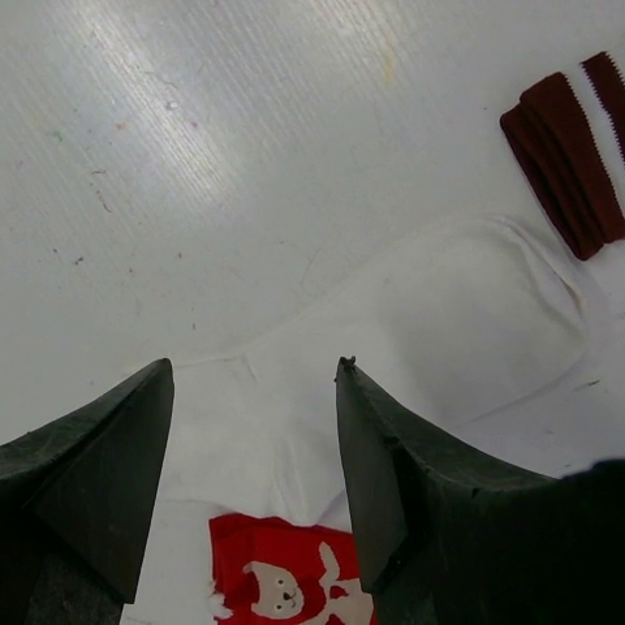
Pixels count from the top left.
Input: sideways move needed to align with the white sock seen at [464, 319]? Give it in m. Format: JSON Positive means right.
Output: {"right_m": 0.10}
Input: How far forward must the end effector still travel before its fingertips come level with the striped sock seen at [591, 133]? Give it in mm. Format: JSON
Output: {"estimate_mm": 104}
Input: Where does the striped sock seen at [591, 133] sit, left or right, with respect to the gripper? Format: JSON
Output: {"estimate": "right"}
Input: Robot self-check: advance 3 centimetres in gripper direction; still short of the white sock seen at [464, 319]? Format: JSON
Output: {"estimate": true}
